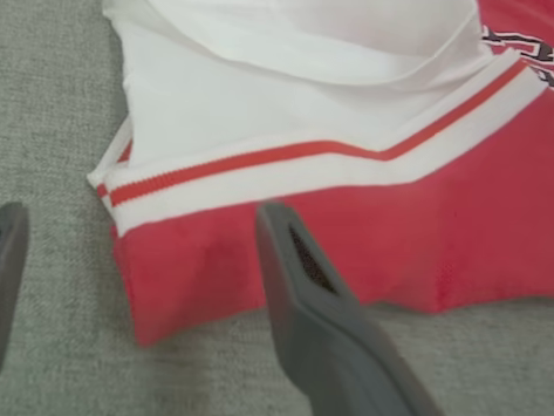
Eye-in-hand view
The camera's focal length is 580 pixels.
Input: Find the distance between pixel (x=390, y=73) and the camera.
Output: Its depth is about 18.3 cm.
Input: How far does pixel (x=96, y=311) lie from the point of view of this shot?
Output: Looks like 12.3 cm.
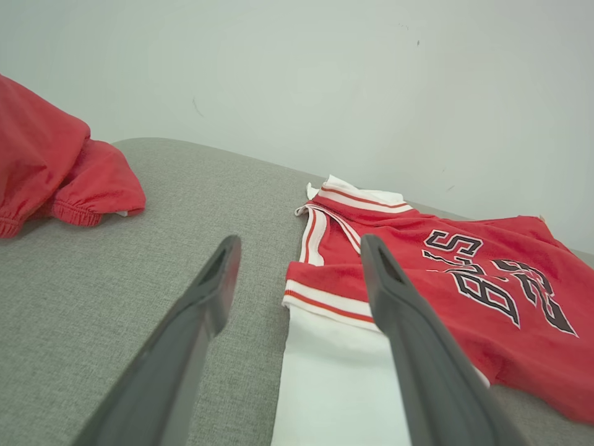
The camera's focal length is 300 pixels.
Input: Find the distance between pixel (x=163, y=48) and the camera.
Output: Its depth is about 55.1 cm.
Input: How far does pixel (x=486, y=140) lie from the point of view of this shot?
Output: Looks like 56.9 cm.
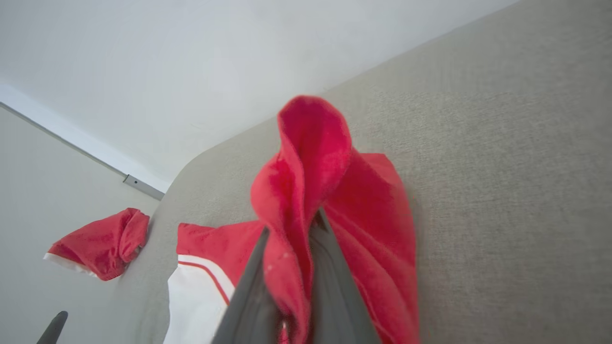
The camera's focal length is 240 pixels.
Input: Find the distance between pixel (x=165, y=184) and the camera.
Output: Its depth is about 108.7 cm.
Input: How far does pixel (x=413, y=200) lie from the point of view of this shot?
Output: Looks like 17.3 cm.
